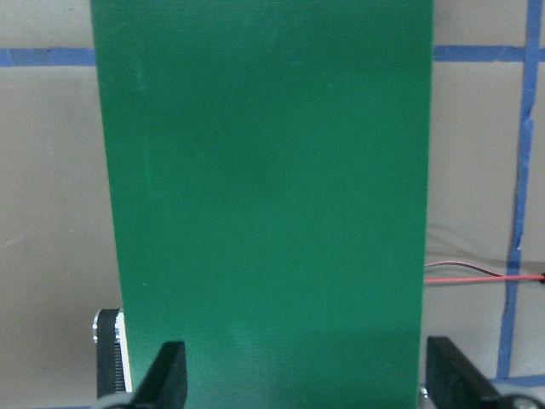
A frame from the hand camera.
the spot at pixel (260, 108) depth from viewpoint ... 18 cm
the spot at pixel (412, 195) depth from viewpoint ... 19 cm
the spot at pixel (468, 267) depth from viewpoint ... 28 cm
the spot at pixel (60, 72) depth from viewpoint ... 24 cm
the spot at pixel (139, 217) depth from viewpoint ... 18 cm
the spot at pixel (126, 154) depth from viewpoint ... 18 cm
